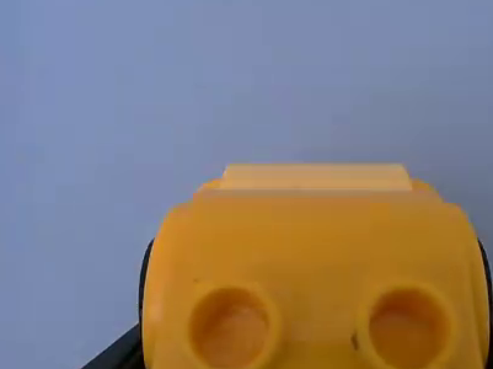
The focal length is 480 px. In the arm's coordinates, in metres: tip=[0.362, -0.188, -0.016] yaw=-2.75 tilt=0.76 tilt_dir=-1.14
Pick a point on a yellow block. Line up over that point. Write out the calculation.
Yellow block: at (317, 262)
Spot straight below the gripper: (316, 346)
Gap right in the picture ≈ 0.002 m
Gap up in the picture ≈ 0.013 m
Picture right, in the arm's axes = (cos(yaw), sin(yaw)) = (cos(-2.75), sin(-2.75)) = (-0.924, -0.382)
Picture up, in the arm's axes = (-sin(yaw), cos(yaw)) = (0.382, -0.924)
Move = gap right × picture right + gap up × picture up = 0.002 × (-0.924, -0.382) + 0.013 × (0.382, -0.924) = (0.003, -0.013) m
Target = tip + move = (0.362, -0.188) + (0.003, -0.013) = (0.365, -0.201) m
Distance to move = √(0.003² + (-0.013)²) = 0.013 m
Lined up to begin with (within 0.02 m)? 0.013 < 0.02, so yes
